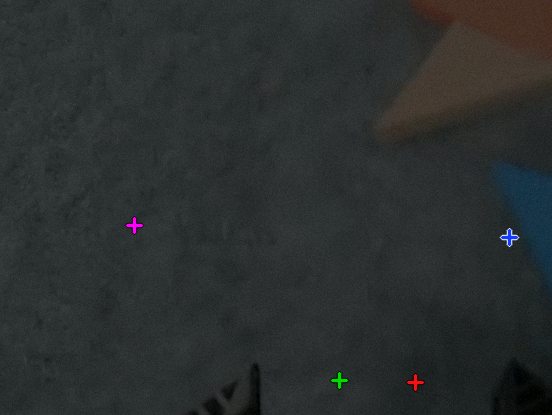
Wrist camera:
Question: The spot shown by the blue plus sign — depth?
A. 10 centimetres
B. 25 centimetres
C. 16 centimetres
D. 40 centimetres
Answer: C.

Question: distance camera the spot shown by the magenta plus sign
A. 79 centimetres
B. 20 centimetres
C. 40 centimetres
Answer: B.

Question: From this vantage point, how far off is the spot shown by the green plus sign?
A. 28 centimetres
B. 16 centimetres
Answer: B.

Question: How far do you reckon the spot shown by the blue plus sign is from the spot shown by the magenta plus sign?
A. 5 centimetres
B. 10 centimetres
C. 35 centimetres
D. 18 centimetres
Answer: B.

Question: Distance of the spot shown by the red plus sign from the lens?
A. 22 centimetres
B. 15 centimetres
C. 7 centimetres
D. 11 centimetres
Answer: B.

